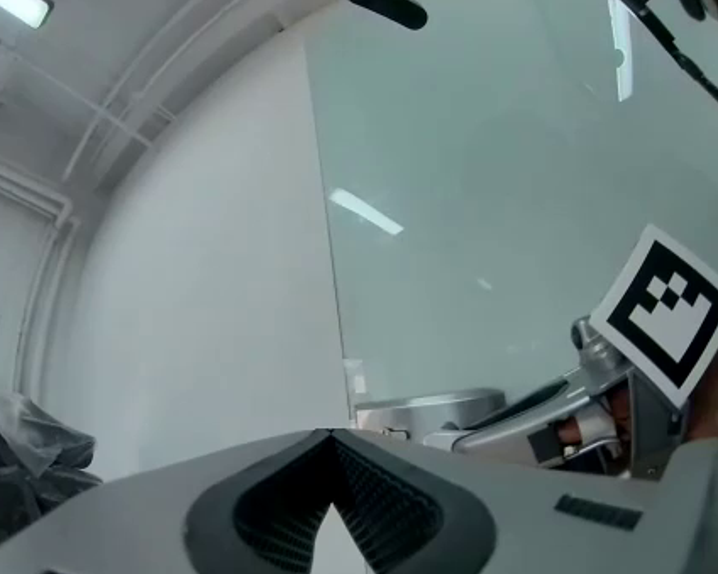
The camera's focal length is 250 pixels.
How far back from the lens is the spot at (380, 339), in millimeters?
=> 411 millimeters
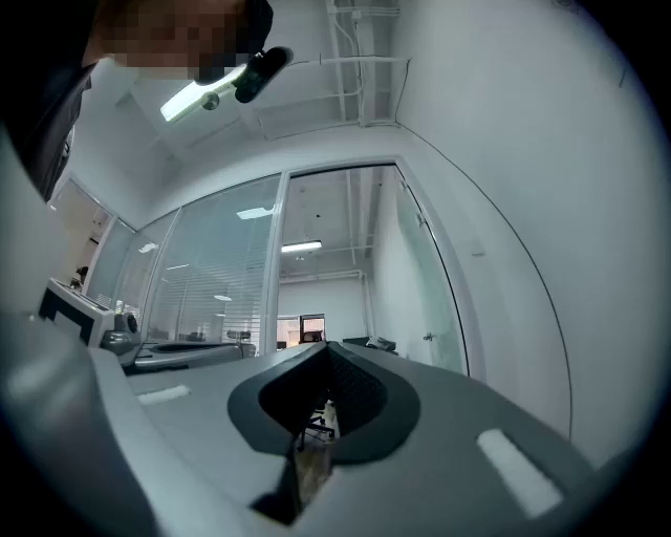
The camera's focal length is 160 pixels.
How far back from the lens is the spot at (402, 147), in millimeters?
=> 1269 millimeters
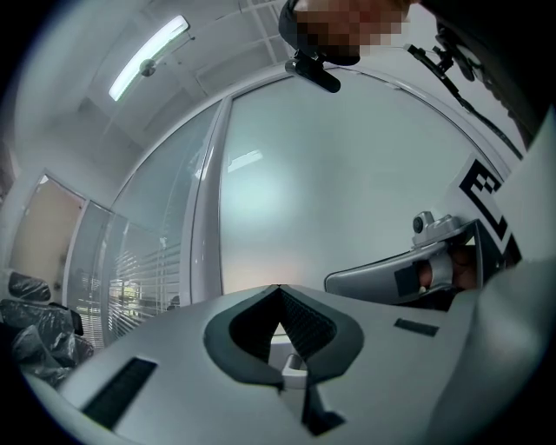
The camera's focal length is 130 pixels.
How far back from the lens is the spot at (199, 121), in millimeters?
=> 657 millimeters
